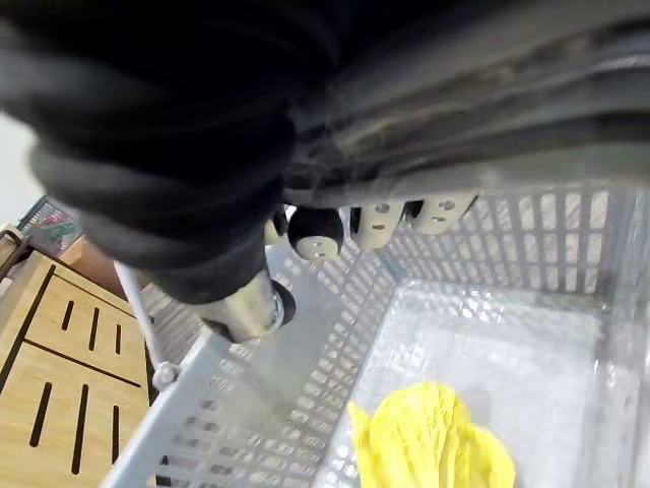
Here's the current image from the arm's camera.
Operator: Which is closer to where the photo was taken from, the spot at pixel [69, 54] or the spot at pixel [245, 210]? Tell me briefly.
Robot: The spot at pixel [69, 54], it seems.
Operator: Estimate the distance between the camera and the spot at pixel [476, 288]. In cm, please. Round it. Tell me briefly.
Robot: Estimated at 32 cm.
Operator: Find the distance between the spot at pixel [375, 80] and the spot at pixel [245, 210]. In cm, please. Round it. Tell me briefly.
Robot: That's roughly 3 cm.
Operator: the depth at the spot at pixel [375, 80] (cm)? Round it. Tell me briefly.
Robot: 5 cm.
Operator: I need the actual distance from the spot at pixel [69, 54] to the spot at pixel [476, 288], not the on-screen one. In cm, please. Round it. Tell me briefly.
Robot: 35 cm or so.
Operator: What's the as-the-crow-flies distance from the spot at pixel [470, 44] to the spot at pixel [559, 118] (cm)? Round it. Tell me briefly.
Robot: Best guess: 2 cm.
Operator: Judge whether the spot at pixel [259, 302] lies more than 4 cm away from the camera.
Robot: yes
